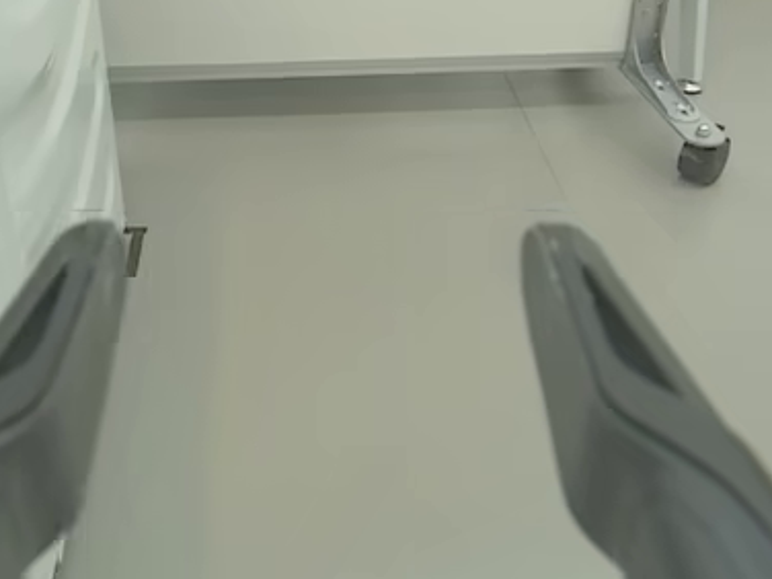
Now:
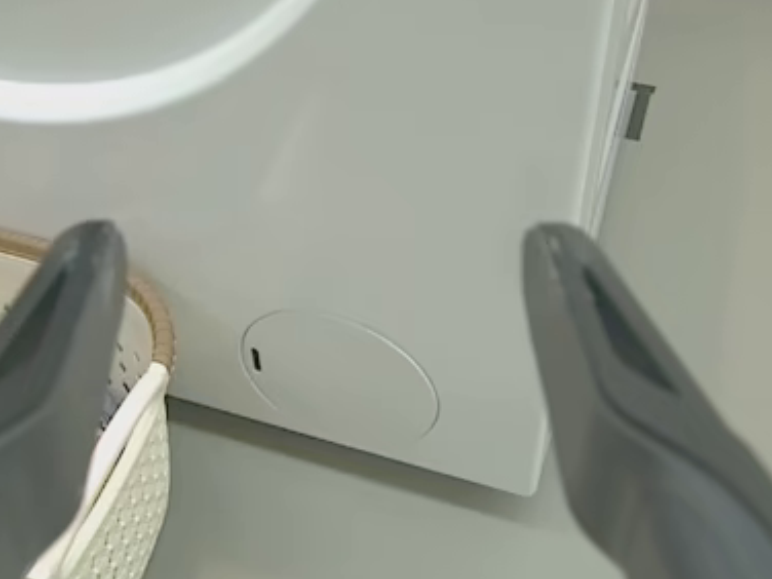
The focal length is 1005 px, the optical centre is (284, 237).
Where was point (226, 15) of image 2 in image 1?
out of view
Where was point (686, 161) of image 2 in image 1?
[177, 288]
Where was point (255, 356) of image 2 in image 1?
out of view
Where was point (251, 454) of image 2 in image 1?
out of view
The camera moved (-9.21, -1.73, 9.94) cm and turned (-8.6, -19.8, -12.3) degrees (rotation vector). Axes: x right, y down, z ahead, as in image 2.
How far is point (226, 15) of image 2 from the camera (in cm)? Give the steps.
Same point in image 1: out of view, so can't triangulate
Depth ≈ 41.6 cm
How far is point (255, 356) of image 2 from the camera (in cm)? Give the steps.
Same point in image 1: out of view, so can't triangulate
Depth ≈ 52.7 cm
